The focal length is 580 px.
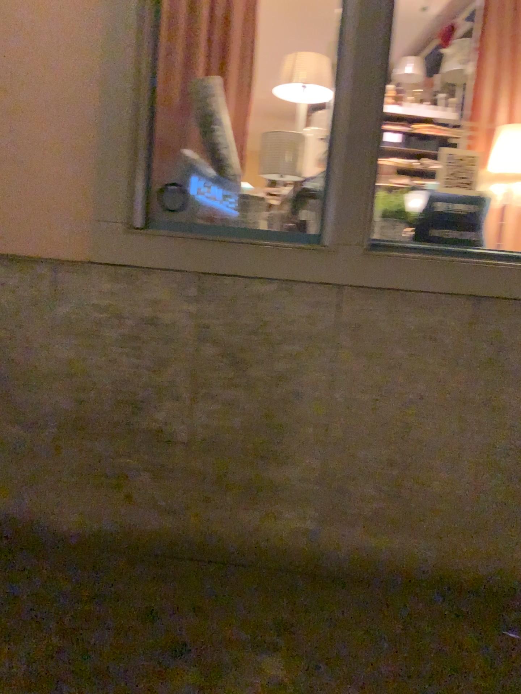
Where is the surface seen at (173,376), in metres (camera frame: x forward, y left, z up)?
(2.50, 0.37, -0.16)

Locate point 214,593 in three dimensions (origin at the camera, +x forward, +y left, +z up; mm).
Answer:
(2324, 181, -1024)

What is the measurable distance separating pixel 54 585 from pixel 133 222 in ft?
4.87

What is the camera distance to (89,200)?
244 centimetres

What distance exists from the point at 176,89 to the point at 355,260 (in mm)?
1232

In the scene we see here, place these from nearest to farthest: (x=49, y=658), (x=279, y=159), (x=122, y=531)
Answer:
(x=49, y=658)
(x=122, y=531)
(x=279, y=159)

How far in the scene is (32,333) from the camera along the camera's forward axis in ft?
8.02

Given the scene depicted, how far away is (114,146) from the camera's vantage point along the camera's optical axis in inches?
95.2

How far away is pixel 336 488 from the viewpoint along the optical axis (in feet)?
8.48

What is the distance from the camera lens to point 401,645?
219 centimetres

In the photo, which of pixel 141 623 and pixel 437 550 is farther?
pixel 437 550

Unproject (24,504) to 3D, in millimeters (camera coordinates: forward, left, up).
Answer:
(2508, 1020, -716)

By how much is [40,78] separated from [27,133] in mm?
227

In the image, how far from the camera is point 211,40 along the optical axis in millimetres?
2867

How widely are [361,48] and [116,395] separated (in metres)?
1.79

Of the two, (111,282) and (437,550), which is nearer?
(111,282)

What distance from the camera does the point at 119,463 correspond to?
8.27 ft

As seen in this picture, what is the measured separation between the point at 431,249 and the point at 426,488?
1079mm

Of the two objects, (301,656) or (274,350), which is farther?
(274,350)

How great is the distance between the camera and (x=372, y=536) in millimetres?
2613

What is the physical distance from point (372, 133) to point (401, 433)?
1.32m

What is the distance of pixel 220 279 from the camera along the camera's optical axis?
249cm

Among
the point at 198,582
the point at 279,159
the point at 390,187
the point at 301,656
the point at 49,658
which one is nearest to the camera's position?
the point at 49,658
